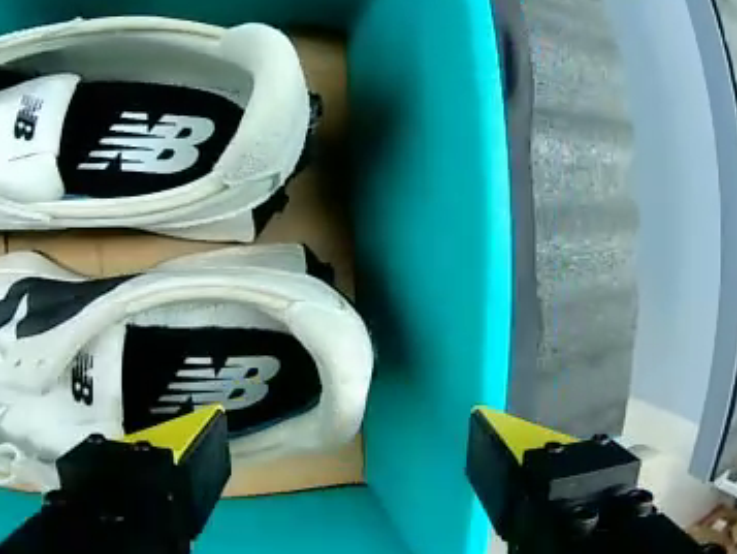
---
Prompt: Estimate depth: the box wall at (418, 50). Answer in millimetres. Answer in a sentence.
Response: Relative to the camera, the box wall at (418, 50) sits at a depth of 149 millimeters.

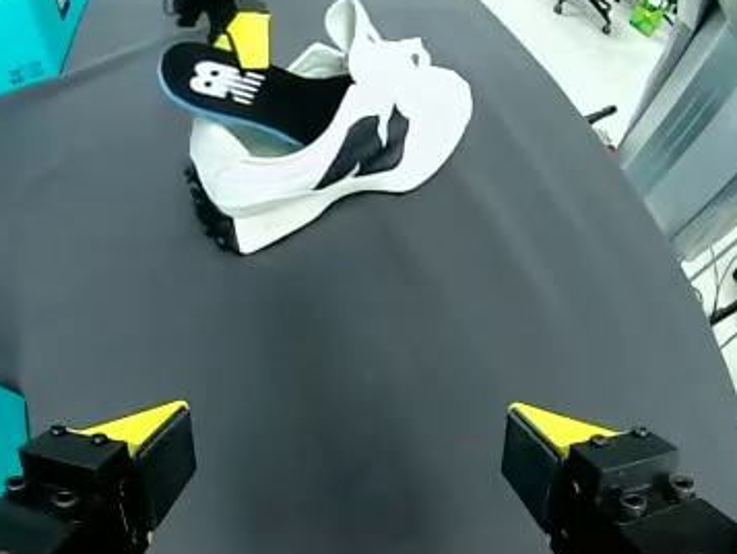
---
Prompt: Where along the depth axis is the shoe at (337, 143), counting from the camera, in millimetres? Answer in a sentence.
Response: Along the camera's viewing axis, the shoe at (337, 143) is 304 millimeters out.

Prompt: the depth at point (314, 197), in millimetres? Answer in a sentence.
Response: Point (314, 197) is at a depth of 345 millimeters.

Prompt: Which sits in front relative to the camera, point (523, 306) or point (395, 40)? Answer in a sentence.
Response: Of point (523, 306) and point (395, 40), the one in front from the camera's view is point (523, 306).

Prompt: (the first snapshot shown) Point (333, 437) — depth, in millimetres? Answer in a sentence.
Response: From where the picture was taken, point (333, 437) is about 146 millimeters away.

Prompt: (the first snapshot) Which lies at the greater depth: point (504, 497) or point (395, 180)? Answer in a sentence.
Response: Between point (504, 497) and point (395, 180), the more distant from the lens is point (395, 180).

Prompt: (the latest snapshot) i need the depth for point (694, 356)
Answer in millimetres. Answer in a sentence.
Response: The camera is separated from point (694, 356) by 362 millimeters.

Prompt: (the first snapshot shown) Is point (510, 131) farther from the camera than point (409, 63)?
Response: yes

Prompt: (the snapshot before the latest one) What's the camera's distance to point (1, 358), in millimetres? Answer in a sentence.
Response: The z-distance from the camera to point (1, 358) is 126 millimeters.

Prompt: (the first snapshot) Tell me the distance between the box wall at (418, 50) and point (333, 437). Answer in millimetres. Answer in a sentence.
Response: The straight-line distance between the box wall at (418, 50) and point (333, 437) is 145 millimeters.

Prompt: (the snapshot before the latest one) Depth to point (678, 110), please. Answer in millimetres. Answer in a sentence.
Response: As far as I can tell, point (678, 110) is 516 millimeters from the camera.

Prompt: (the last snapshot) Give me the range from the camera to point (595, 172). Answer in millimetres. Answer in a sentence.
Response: The depth of point (595, 172) is 456 millimeters.

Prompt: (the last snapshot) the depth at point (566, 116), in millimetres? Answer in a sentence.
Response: Point (566, 116) is at a depth of 496 millimeters.

